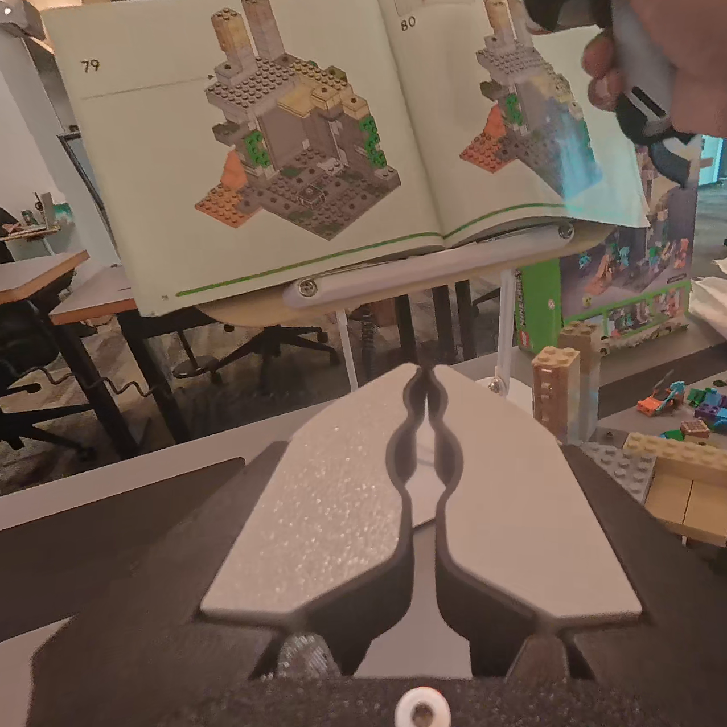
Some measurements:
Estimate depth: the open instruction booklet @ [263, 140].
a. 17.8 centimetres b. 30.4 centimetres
b
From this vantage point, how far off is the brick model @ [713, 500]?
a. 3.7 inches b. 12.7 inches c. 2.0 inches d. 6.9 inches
d
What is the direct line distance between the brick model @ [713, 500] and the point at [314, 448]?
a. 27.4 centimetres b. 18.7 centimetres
b
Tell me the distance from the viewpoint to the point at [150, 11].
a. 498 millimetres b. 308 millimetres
b
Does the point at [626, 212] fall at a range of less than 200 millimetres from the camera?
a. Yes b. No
b
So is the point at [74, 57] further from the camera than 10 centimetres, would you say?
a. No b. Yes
b
